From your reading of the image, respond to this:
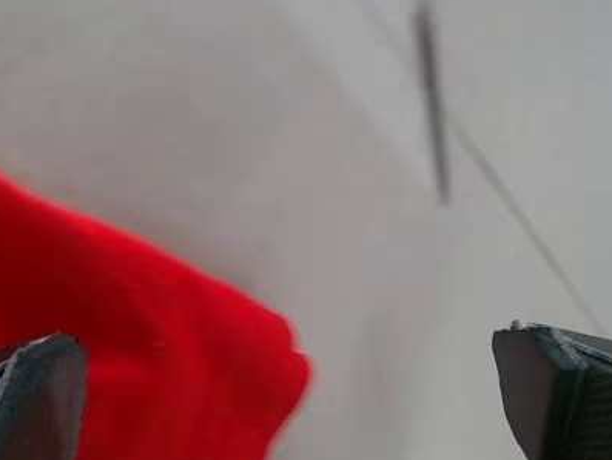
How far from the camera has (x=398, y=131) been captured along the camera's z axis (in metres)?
0.200

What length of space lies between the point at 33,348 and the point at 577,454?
0.076m

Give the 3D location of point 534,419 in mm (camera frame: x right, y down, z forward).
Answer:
(33, 28, 89)

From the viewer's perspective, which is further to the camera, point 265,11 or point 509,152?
point 509,152

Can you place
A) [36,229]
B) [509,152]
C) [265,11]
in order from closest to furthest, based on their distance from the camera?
[36,229]
[265,11]
[509,152]

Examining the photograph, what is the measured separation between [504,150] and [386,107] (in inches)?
2.59

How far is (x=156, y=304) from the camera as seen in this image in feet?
0.382

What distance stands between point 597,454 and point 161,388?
77mm

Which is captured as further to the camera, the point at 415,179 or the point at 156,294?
the point at 415,179

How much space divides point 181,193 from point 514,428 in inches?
3.25

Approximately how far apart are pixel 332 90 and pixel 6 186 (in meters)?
0.106

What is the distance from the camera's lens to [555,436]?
0.086 metres

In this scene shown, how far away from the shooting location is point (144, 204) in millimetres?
128

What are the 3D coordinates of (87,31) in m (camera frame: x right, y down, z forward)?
(-0.046, -0.042, 0.126)

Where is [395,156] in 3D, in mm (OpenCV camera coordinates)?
(28, -23, 196)

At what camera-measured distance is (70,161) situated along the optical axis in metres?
0.116

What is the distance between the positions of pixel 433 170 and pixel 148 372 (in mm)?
127

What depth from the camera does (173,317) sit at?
120 millimetres

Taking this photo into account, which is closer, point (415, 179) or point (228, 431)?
point (228, 431)

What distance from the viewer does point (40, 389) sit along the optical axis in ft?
0.233

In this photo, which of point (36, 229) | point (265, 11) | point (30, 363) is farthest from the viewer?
point (265, 11)

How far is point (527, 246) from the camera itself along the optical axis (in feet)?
0.785

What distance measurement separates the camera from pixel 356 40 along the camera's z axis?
0.192 m
